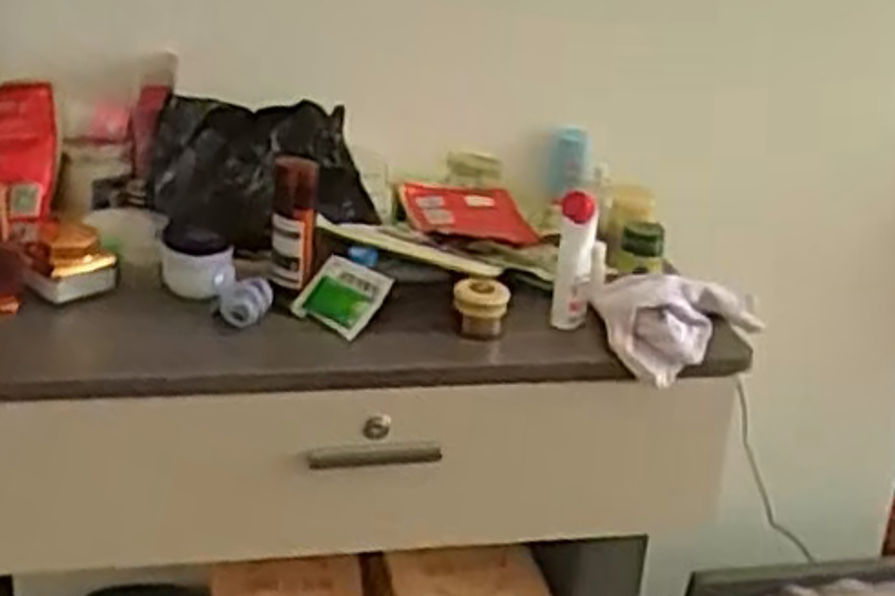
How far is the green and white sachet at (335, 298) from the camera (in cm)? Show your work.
Opposite edges: (309, 281), (376, 314)
Physical size ≈ 7.0 cm
Size in the image = √((376 − 309)² + (314 − 281)²) = 75 px
Focal length ≈ 1140 px
Depth = focal length × physical size / size in the image = 1140 × 7.0 / 75 = 106.4 cm
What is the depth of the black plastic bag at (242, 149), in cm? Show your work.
Opposite edges: (145, 194), (374, 204)
Physical size ≈ 23.1 cm
Size in the image = √((374 − 145)² + (204 − 194)²) = 229 px
Depth = focal length × physical size / size in the image = 1140 × 23.1 / 229 = 115.0 cm
